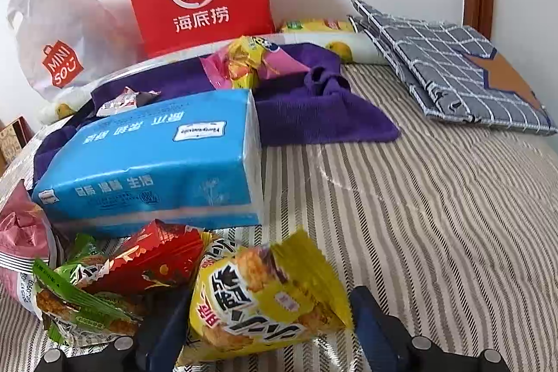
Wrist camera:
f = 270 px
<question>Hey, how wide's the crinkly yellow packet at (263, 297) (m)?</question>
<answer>approx. 0.055 metres</answer>
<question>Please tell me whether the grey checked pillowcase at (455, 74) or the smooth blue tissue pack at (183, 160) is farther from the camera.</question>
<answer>the grey checked pillowcase</answer>
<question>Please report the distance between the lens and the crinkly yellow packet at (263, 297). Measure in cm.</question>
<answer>approx. 8.2 centimetres</answer>
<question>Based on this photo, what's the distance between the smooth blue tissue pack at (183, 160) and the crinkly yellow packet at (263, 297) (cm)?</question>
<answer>approx. 7.6 centimetres</answer>
